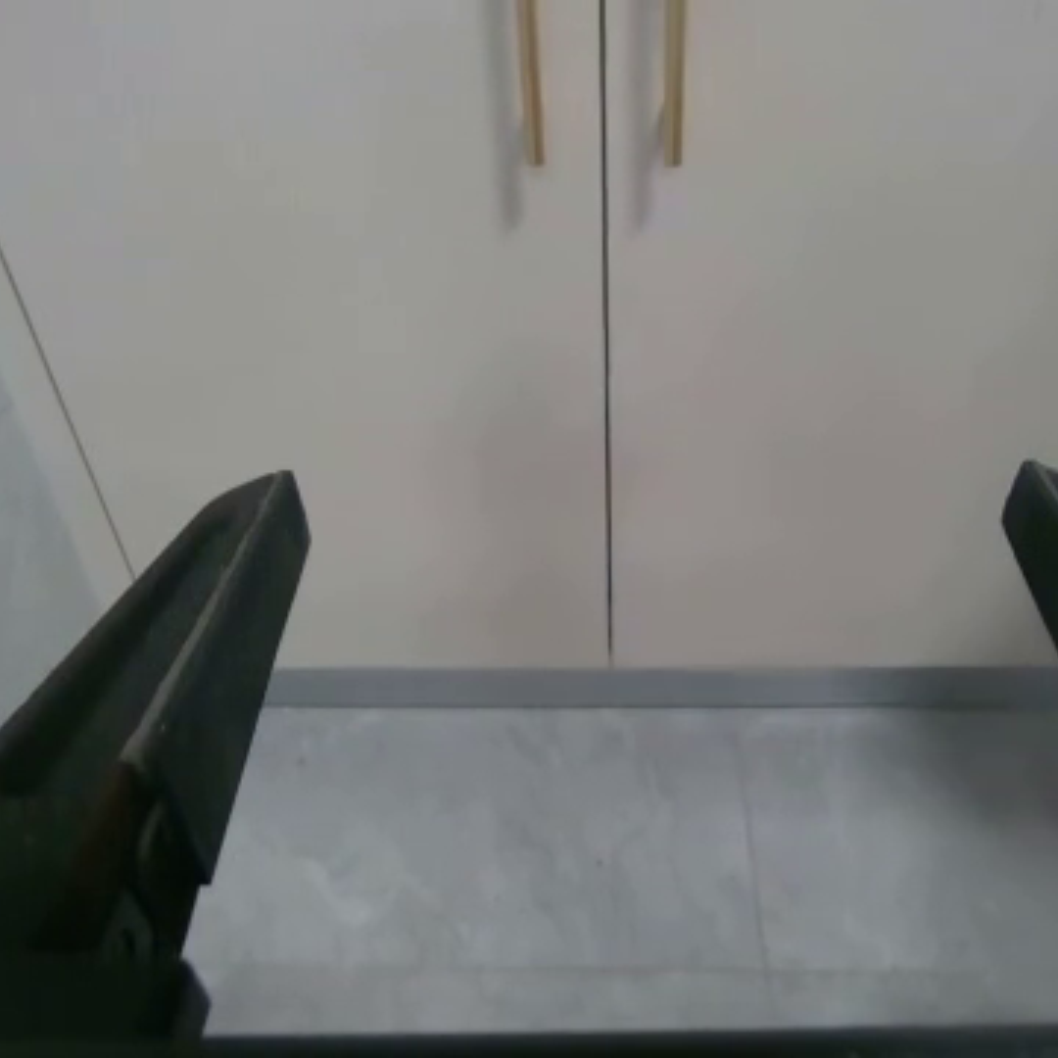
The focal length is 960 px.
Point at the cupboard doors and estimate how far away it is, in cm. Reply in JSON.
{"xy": [595, 295], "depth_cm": 64.1}
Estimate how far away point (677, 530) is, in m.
0.769
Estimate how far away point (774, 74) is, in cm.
54.9
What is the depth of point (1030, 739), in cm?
92.8
